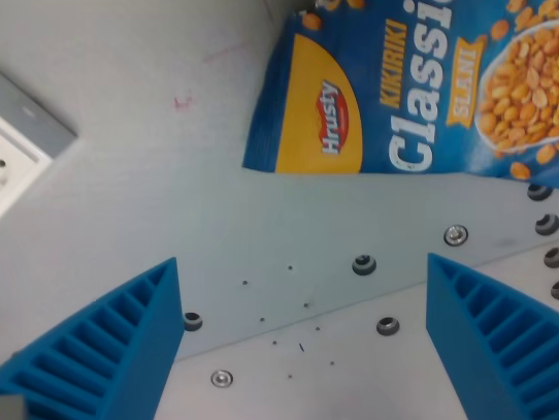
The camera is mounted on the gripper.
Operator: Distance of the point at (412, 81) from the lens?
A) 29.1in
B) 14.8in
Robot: B)
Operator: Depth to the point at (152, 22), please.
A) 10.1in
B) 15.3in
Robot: B)
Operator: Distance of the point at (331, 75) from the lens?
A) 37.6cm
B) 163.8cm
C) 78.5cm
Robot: A)
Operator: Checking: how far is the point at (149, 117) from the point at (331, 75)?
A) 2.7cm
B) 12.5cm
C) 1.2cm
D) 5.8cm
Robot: B)
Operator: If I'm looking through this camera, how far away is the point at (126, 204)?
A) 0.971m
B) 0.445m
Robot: B)
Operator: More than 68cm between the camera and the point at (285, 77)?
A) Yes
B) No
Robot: B)
